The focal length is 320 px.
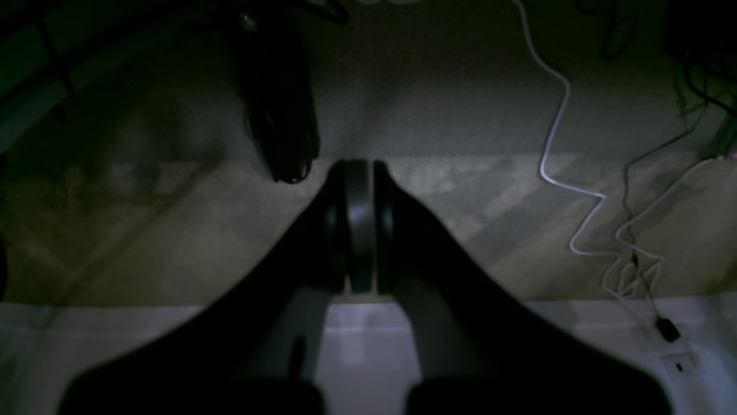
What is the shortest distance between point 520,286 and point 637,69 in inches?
28.31

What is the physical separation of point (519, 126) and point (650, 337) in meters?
1.077

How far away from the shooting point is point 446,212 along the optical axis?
82.5 cm

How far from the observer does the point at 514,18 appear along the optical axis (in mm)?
530

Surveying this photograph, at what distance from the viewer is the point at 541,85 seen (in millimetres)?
609

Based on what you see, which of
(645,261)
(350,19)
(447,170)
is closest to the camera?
(350,19)

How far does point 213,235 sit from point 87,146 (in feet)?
1.108

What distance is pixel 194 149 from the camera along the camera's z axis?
690 mm

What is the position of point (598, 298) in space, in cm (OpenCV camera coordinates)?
(85.5, 33.9, 116.9)

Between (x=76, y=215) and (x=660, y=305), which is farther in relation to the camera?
(x=660, y=305)

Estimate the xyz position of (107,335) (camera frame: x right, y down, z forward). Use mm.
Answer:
(-958, 467, 1141)

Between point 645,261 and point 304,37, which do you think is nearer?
point 304,37

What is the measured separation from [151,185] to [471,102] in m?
0.750

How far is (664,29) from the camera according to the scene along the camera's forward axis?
1.801 feet

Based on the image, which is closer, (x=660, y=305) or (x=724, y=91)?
(x=724, y=91)

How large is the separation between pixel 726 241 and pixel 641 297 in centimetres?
31.9

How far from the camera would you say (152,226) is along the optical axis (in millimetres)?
837

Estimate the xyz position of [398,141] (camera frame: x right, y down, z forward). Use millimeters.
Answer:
(63, -142, 677)

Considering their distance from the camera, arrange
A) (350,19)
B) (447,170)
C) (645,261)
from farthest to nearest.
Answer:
(645,261) > (447,170) > (350,19)

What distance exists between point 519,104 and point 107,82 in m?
0.795

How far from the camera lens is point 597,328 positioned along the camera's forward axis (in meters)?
1.156

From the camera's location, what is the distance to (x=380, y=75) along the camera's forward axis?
583 mm

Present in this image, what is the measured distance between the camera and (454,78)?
59.2 cm
